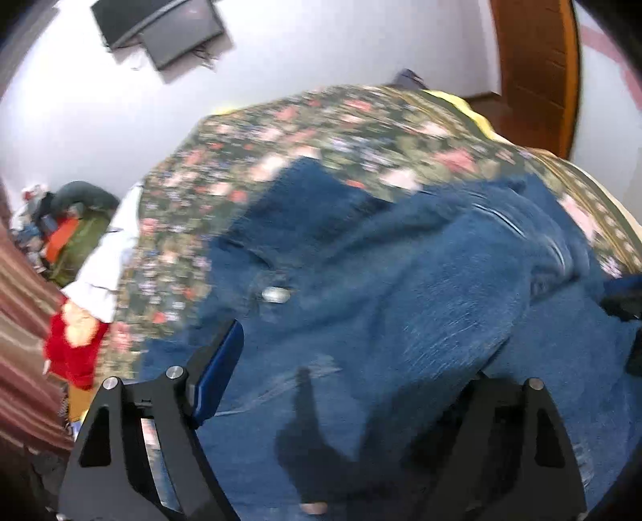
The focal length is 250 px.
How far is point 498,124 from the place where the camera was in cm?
119.2

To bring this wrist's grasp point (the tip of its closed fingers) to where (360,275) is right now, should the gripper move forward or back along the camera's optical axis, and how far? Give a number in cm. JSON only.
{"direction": "forward", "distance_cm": 7.9}

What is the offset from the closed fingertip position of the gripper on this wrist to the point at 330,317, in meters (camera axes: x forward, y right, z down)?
(0.071, 0.008, 0.014)

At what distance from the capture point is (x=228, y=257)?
10.42 inches

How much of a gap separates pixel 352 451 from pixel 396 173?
0.848ft

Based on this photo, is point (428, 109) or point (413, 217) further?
point (428, 109)

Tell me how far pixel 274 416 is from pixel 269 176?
26.7 centimetres

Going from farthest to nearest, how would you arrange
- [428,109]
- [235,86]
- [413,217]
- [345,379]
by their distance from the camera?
1. [235,86]
2. [428,109]
3. [413,217]
4. [345,379]

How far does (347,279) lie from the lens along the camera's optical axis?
0.21 m

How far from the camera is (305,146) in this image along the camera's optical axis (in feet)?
0.96

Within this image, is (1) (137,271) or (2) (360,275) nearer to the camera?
(2) (360,275)

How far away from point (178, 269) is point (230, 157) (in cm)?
30.1

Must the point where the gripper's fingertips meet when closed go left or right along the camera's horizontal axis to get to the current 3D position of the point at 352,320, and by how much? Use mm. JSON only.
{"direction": "right", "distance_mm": 25}

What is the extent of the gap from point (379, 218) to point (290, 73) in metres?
1.33

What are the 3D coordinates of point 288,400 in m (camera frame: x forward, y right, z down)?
(0.170, -0.026, 0.112)

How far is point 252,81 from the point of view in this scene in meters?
1.04

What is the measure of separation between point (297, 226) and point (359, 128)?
0.585 ft

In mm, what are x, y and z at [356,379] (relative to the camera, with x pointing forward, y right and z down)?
(156, 24, 85)

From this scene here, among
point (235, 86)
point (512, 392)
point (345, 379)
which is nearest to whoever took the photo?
point (512, 392)

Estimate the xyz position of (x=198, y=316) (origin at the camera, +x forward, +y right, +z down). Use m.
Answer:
(0.255, -0.143, 0.068)

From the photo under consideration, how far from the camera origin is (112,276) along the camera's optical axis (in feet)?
1.34

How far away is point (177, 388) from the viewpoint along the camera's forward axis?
65 mm

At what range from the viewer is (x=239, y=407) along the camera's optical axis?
19.5 centimetres

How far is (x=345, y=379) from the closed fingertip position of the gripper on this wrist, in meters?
0.06

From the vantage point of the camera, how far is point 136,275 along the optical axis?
370 millimetres

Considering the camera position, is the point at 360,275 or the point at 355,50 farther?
the point at 355,50

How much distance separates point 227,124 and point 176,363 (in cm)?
57.9
